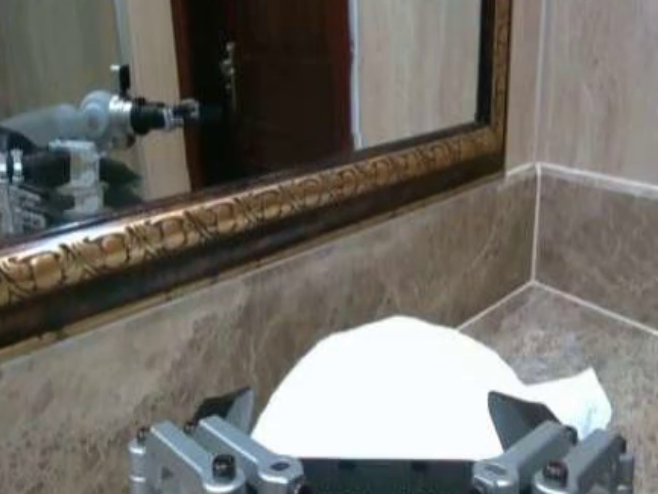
> how far away is the spot at [105, 131] from the spot at [240, 239]
Report lengths in metres. A rough figure will do.
Around 0.84 m.
> What depth would a depth sensor at the camera report for the spot at [105, 131] in metres? A rough figure will do.
Looks like 1.08 m.
> i need the depth for the spot at [366, 361]
Report lengths in metres. A rough figure will do.
Close to 0.37 m.
> Out of the spot at [444, 309] and the spot at [96, 493], which one is the farther away?
The more distant is the spot at [444, 309].
